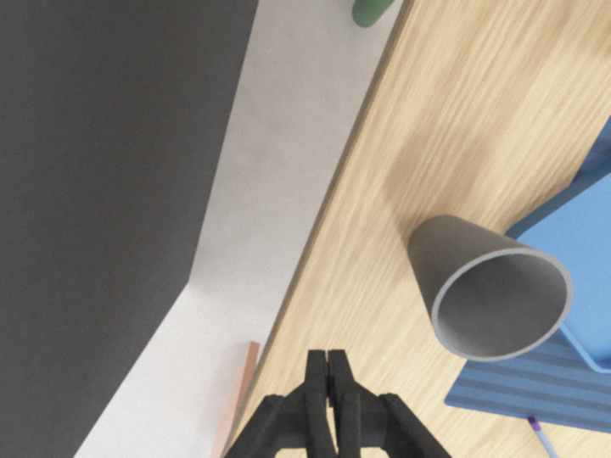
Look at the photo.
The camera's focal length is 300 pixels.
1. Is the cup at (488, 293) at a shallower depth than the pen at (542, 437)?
yes
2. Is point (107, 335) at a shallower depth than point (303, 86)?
yes
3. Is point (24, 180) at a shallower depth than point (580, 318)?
no
